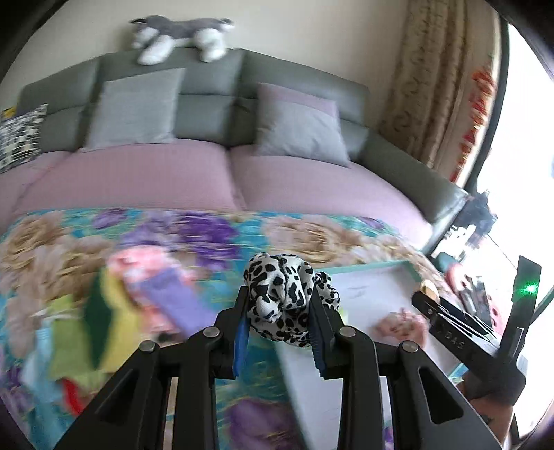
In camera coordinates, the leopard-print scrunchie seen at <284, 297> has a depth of 10 cm.
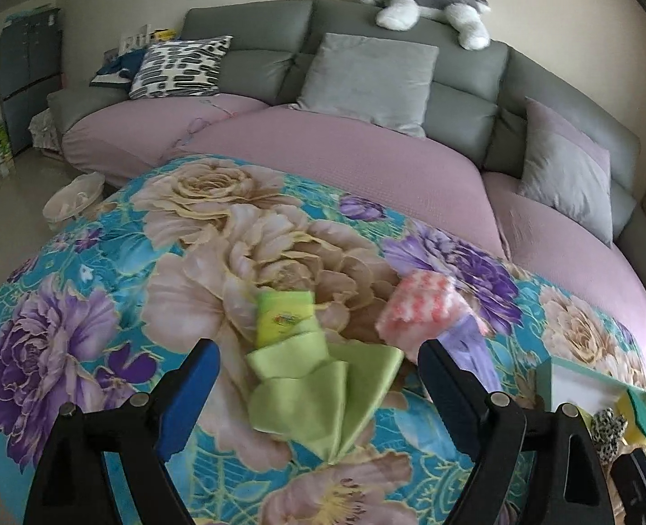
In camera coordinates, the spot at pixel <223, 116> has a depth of 71 cm.
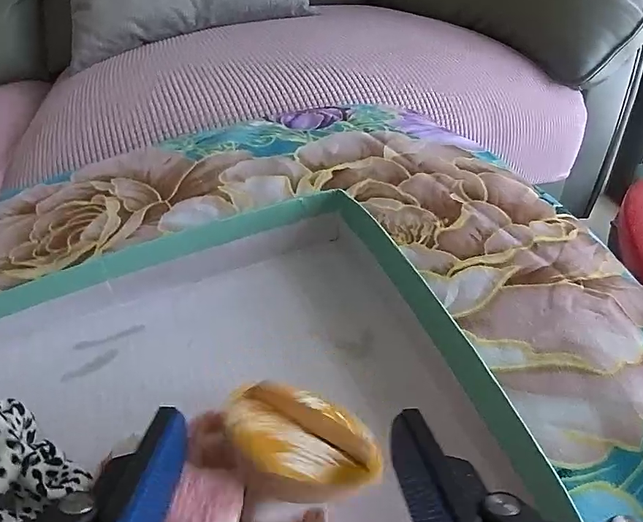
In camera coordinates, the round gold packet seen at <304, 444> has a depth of 11 cm.
